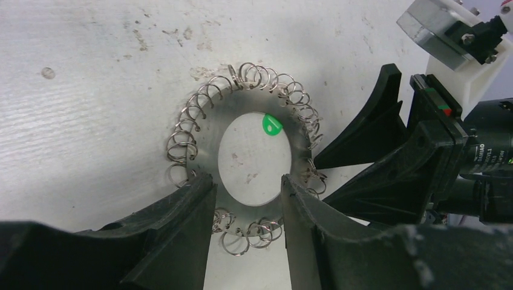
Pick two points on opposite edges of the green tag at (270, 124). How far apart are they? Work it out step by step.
True size ≈ 2.2 cm
Edge pixels: (263, 117), (278, 133)
Size in the image = √((278 − 263)² + (133 − 117)²) = 22 px
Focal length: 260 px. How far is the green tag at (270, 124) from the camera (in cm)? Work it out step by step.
Distance from the camera = focal length × true size / size in the image = 260 × 2.2 / 22 = 26.0 cm
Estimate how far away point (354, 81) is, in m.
0.342
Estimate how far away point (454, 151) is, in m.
0.158
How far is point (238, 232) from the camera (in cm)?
22.6
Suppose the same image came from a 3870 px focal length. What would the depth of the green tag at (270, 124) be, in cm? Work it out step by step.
Distance from the camera = focal length × true size / size in the image = 3870 × 2.2 / 22 = 387.0 cm
